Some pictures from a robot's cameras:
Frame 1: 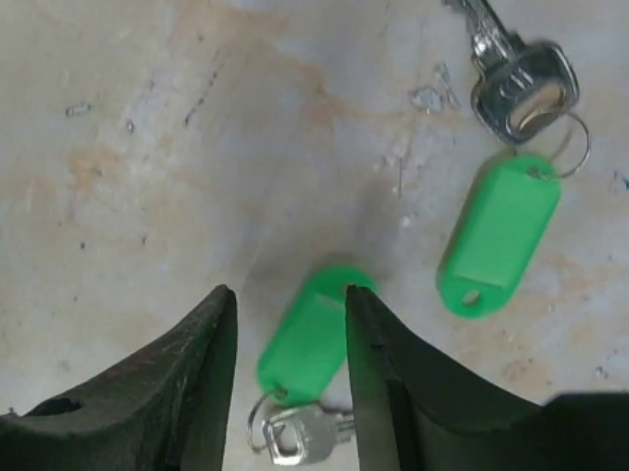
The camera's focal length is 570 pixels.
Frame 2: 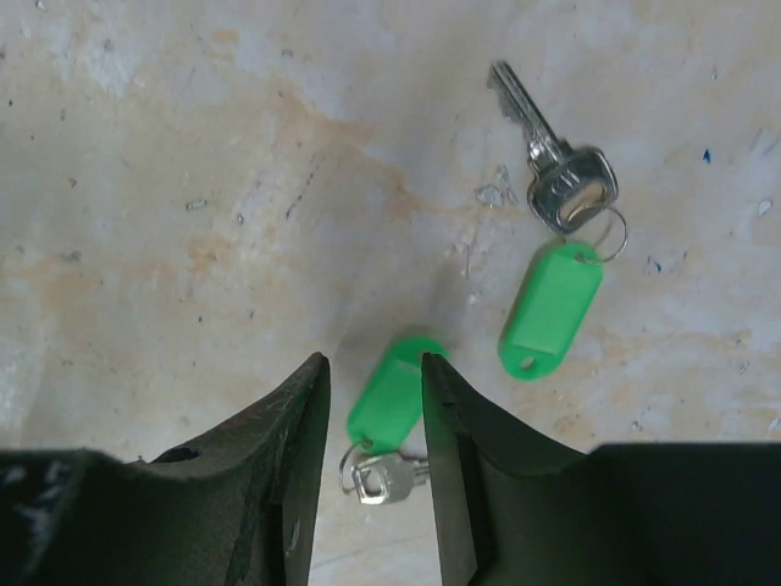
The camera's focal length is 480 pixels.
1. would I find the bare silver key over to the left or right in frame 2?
right
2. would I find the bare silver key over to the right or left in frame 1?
right
